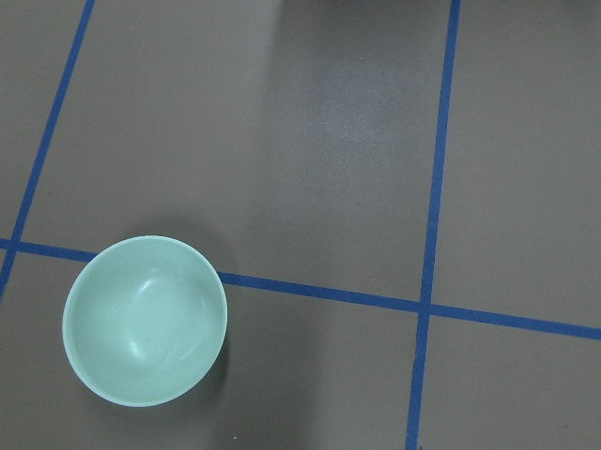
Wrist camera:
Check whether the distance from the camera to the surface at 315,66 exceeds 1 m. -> nope
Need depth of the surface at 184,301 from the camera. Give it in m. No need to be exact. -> 0.40 m
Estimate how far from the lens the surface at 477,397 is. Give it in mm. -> 381 mm
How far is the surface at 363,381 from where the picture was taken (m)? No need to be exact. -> 0.39 m
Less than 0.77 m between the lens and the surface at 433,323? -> yep
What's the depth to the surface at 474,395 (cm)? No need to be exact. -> 38 cm
